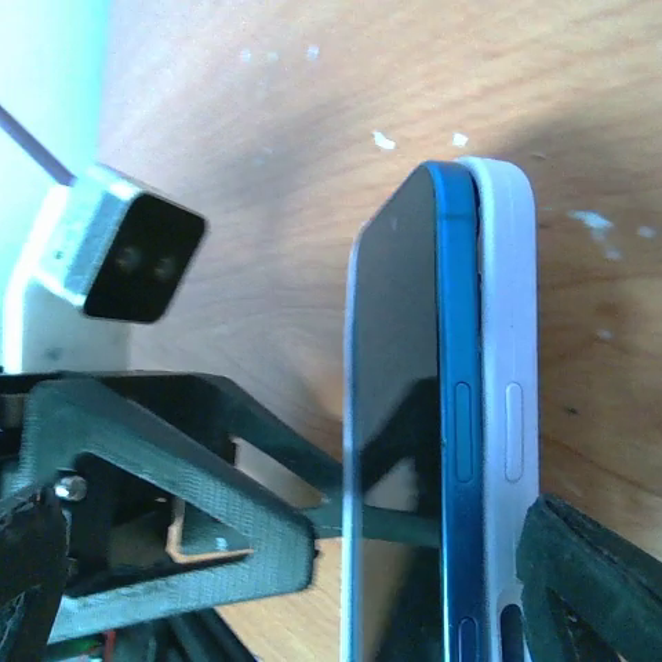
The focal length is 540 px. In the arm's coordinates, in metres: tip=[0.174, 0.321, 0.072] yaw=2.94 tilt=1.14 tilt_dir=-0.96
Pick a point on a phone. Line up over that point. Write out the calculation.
Phone: at (509, 290)
Going straight down, the gripper lands at: (413, 500)
Gap right in the image ≈ 0.024 m
Gap up in the image ≈ 0.040 m
Image right, in the arm's axes = (cos(yaw), sin(yaw)) = (cos(2.94), sin(2.94)) = (-0.980, 0.200)
Image up, in the arm's axes = (-sin(yaw), cos(yaw)) = (-0.200, -0.980)
Move = gap right × image right + gap up × image up = 0.024 × (-0.980, 0.200) + 0.040 × (-0.200, -0.980) = (-0.032, -0.034) m
Target = tip + move = (0.174, 0.321) + (-0.032, -0.034) = (0.142, 0.287) m
Length of the move = √((-0.032)² + (-0.034)²) = 0.047 m
Lined up before moving (within 0.02 m)? 0.047 ≥ 0.02, so no
